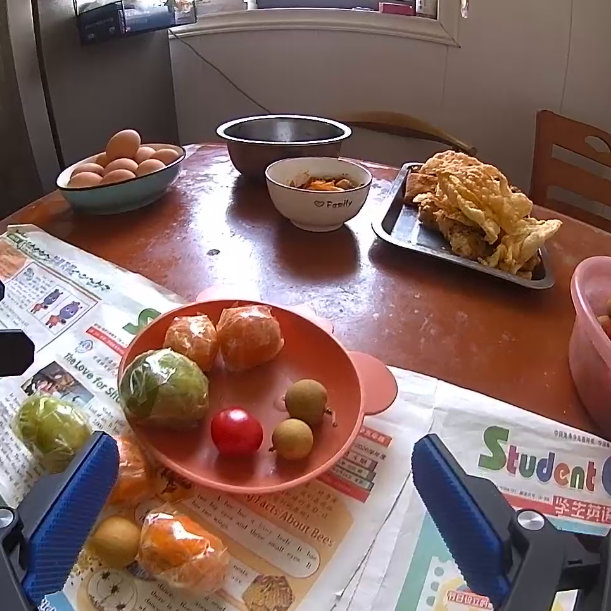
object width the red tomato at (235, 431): 1.1 in
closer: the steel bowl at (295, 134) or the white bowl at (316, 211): the white bowl
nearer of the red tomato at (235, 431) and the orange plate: the red tomato
